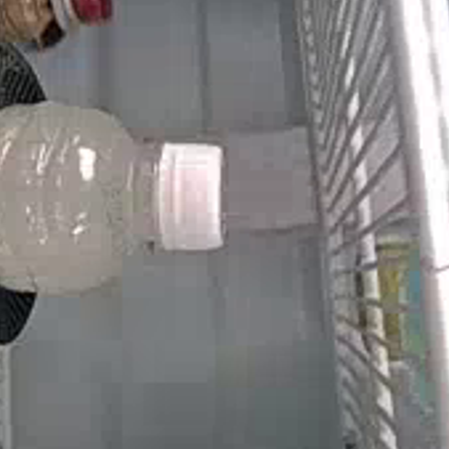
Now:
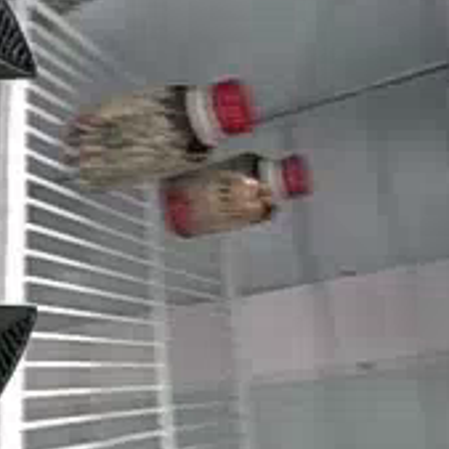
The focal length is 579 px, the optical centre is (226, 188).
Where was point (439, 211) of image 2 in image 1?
[258, 77]
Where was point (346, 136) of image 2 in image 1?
out of view
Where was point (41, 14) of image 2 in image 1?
out of view
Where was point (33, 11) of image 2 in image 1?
out of view
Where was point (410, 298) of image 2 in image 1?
hidden
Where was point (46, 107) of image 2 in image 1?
out of view
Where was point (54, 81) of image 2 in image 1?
out of view
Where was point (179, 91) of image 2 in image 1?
out of view
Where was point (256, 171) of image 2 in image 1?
out of view
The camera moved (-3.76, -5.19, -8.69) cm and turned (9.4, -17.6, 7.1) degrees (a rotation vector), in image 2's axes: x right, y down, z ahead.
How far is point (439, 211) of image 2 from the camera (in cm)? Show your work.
Match in image 1: (258, 77)
Lens distortion: small
Corrected for the turn = (258, 77) rotated by (-9.4, 17.6, -7.1) degrees = (434, 155)
Parallax in y = 155 - 211 = -56 px
Pixels from centre = 155 - 188 = -33 px
Depth = (focal length * move down - pixels from centre * move ahead) / parallax = (579 * (-5.19) - (-33) * (-8.69)) / (-56) = (-3005.01 - 286.77) / (-56) = -3291.78 / (-56) = 58.8 cm
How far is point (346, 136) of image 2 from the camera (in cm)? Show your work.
Match in image 1: out of view, so can't triangulate
Estimated depth ≈ 64.9 cm
